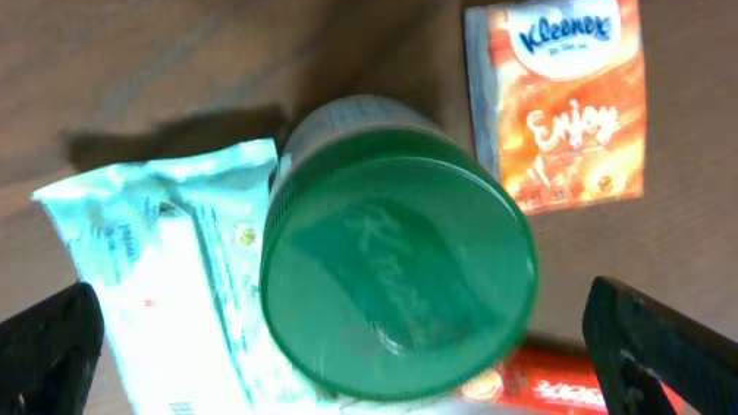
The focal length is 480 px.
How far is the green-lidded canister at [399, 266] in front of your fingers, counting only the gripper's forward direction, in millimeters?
17 mm forward.
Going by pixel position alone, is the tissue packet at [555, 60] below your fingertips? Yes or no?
No.
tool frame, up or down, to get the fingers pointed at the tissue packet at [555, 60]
Go up.
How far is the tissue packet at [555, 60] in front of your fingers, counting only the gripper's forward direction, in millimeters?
79 mm forward.
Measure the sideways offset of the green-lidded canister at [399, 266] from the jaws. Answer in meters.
About 0.015 m right, I think.
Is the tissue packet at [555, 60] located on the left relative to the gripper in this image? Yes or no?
no
